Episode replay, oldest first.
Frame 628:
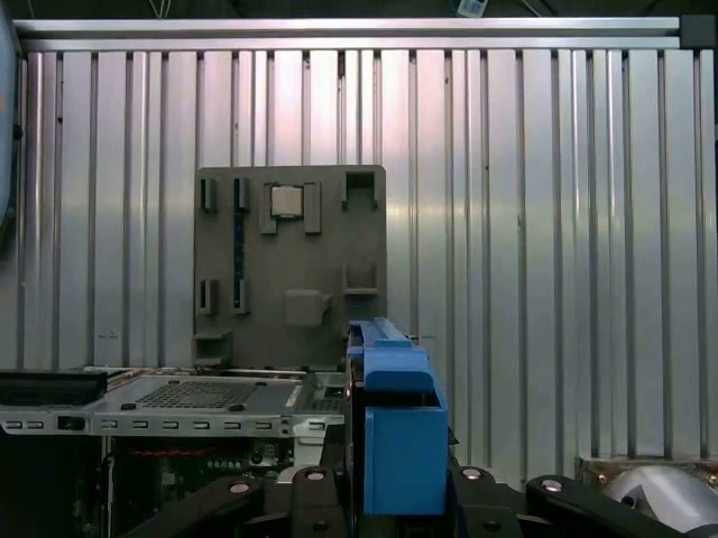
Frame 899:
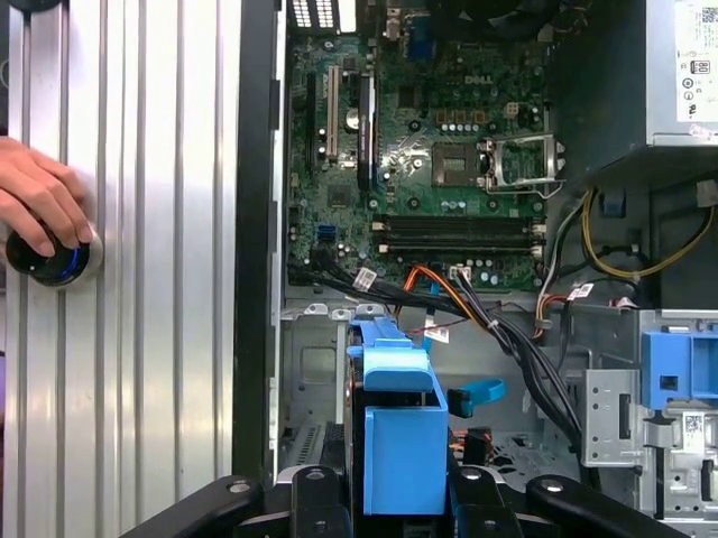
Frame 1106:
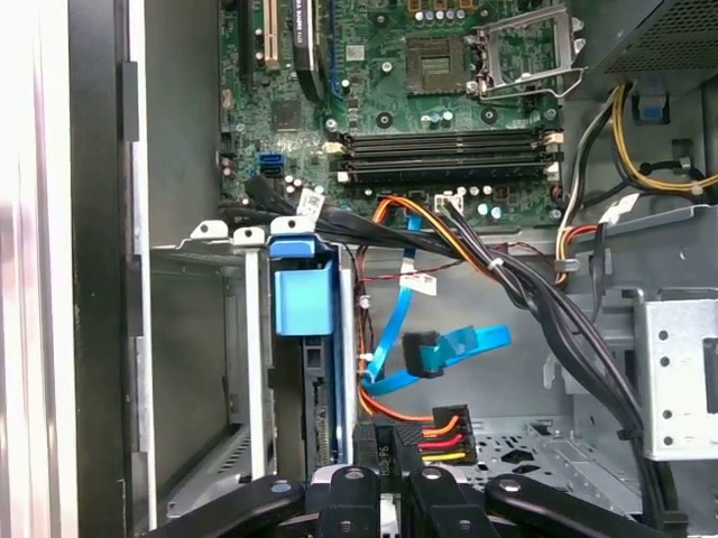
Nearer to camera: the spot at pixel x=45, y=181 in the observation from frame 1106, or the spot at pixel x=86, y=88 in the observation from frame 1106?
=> The spot at pixel x=86, y=88 in the observation from frame 1106
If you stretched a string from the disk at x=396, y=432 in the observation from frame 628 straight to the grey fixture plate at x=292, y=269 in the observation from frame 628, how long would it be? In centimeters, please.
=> 38.4 cm
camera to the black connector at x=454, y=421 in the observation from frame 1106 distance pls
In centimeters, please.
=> 18.3 cm
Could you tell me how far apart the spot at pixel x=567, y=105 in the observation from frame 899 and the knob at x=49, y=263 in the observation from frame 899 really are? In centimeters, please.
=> 48.9 cm
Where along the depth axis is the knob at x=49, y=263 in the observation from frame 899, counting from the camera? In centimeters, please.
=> 40.2 cm
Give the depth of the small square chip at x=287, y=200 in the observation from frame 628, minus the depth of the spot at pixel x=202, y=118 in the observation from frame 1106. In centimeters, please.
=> 18.9 cm
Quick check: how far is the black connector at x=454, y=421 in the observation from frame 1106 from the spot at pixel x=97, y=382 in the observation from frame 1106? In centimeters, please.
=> 13.9 cm
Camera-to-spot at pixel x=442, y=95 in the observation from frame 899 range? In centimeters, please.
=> 42.6 cm
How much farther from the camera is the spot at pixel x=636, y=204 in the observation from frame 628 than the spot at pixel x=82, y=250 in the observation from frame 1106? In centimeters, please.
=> 32.6 cm
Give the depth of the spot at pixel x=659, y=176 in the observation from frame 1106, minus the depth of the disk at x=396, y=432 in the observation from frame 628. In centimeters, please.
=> 20.7 cm
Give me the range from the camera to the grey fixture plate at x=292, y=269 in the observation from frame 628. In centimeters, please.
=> 48.4 cm
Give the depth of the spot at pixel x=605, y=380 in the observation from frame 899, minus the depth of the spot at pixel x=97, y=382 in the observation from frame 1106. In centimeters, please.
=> 10.9 cm
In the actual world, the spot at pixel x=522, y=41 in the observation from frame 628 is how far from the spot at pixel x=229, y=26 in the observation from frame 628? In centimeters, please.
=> 33.1 cm
